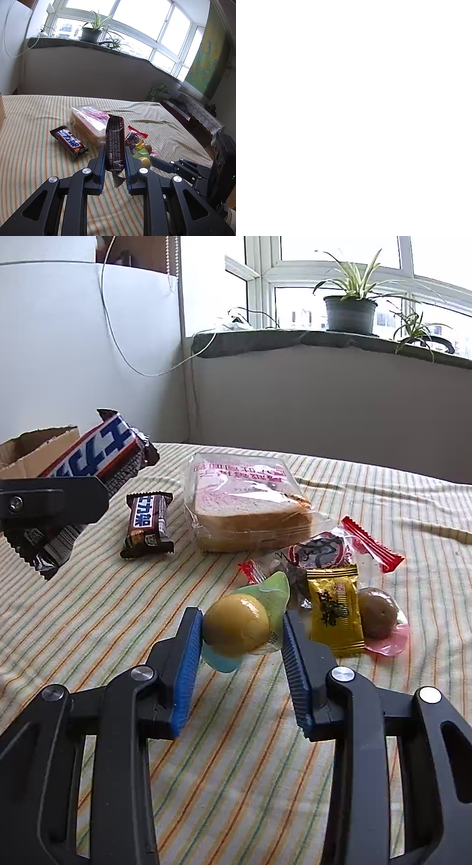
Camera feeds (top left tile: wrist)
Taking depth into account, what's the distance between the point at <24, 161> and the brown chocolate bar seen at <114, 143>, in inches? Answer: 6.3 inches.
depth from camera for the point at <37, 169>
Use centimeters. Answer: 12.8 centimeters.
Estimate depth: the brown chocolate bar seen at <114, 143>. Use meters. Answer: 0.104 meters.
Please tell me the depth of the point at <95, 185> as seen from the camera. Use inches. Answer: 2.6 inches.
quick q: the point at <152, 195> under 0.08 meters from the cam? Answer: Yes.
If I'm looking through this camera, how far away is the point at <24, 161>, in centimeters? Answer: 12.6 centimeters.
